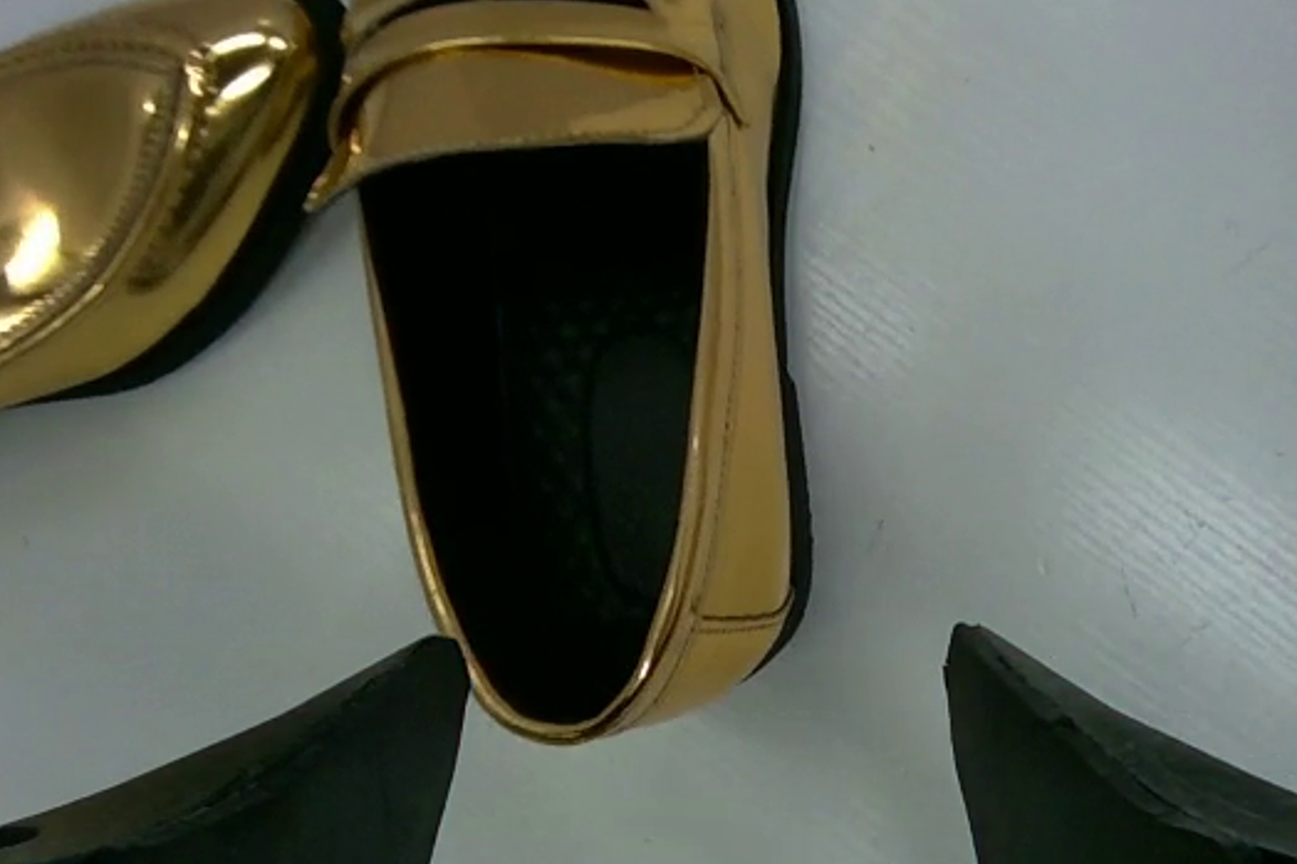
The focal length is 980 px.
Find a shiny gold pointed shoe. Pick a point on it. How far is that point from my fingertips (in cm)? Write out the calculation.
Where the fingertips would meet: at (703, 653), depth ≈ 14.9 cm
Shiny gold pointed shoe: at (134, 154), depth ≈ 23.2 cm
Ahead = object depth - fingertip depth = 23.2 - 14.9 = 8.3 cm
Right of the fingertips ≈ -14.0 cm
Down from the fingertips ≈ -10.9 cm
Total distance = sqrt(ahead^2 + right^2 + down^2) = sqrt(8.3^2 + (-14.0)^2 + (-10.9)^2) = 19.6 cm
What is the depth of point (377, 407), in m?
0.278
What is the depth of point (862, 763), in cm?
26.9
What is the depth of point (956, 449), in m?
0.255
